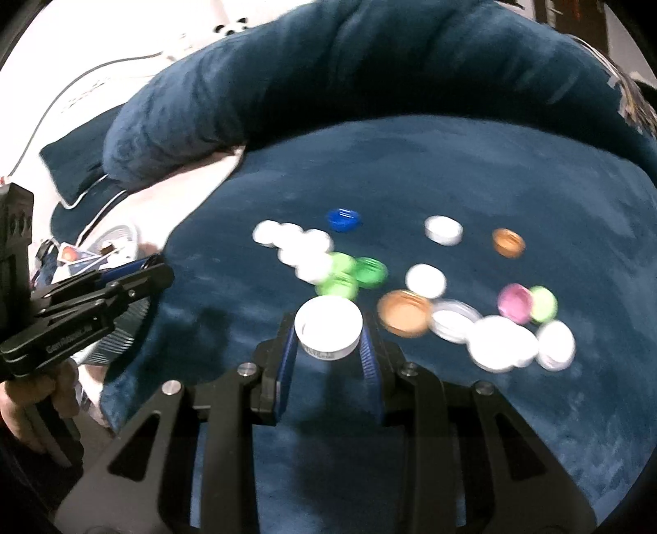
Please compare point (488, 302) and point (219, 374) and say which is nearer to the camera.
point (488, 302)
Tell me the distance between the camera and point (437, 78). (Unit: centimetres) A rough figure will do.
approx. 34 cm
How far off is point (488, 302) from point (299, 233) (centimetres)? A rough figure will do.
approx. 20 cm
farther from camera: point (158, 131) than point (283, 175)? (Y/N)
Y
Estimate depth: point (369, 360). (Unit: centimetres) A rough figure will do.
approx. 9 cm
How far is point (299, 233) from me, looking through this camera (centimetres)? A rough figure will do.
approx. 27 cm
